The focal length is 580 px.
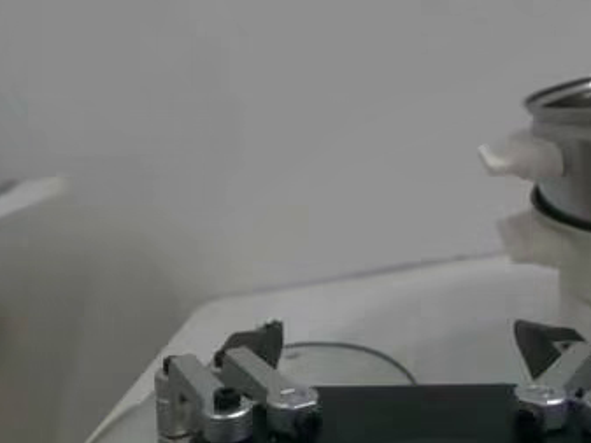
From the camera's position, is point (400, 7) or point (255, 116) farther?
point (255, 116)

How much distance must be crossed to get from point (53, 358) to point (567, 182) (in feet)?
2.578

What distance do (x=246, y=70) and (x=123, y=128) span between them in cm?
17.8

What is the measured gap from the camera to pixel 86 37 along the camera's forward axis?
734mm

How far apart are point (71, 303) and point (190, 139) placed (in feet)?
0.988

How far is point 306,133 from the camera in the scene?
0.720 metres

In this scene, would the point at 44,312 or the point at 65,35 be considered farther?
the point at 44,312

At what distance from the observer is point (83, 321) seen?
2.819ft

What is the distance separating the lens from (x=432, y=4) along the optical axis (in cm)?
64.6

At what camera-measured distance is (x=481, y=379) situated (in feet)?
1.540

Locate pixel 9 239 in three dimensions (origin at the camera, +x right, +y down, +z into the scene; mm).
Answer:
(-385, 22, 840)

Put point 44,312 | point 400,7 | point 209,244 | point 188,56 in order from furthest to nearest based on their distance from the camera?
point 44,312 > point 209,244 > point 188,56 > point 400,7

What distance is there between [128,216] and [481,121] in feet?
1.554

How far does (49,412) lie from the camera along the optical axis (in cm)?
91.7

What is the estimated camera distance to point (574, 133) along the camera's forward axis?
307 millimetres

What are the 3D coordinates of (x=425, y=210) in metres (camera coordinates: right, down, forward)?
(0.167, -0.014, 0.722)

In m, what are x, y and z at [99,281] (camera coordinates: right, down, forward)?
(-0.265, 0.080, 0.834)

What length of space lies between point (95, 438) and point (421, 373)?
0.286 metres

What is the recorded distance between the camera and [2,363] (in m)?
0.905

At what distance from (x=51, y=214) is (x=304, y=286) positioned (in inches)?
13.86

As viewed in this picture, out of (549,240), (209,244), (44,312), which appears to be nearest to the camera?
(549,240)

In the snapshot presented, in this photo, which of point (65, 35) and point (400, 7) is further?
point (65, 35)

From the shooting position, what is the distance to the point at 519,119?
2.187 feet
